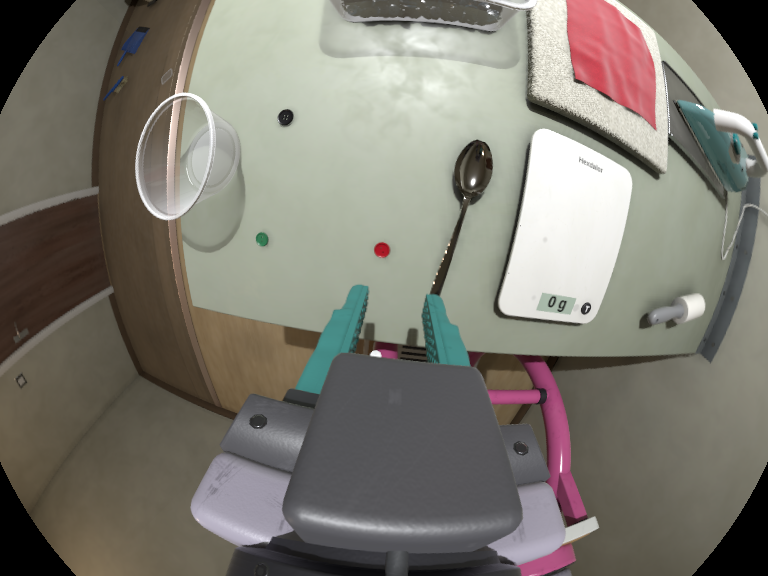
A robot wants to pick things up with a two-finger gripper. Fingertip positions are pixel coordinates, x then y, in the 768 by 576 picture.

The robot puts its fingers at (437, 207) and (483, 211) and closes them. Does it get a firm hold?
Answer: Yes

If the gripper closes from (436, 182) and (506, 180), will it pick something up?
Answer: Yes

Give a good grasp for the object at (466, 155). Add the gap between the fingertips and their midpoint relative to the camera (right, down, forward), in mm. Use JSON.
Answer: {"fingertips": [[446, 211], [473, 217]], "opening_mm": 30, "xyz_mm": [80, -77, 250]}

